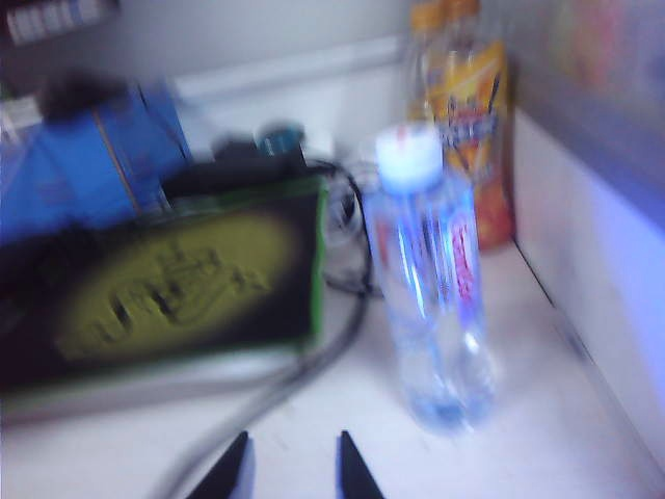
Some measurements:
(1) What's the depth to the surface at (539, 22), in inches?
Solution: around 12.7 inches
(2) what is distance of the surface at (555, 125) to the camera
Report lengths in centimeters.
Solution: around 31.8 centimeters
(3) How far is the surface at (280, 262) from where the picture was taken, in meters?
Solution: around 0.389 meters
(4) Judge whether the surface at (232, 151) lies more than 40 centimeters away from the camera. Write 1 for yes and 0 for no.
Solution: 1
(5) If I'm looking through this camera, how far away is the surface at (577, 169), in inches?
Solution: around 11.5 inches
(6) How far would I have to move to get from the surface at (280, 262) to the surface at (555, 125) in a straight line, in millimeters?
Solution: around 227 millimeters
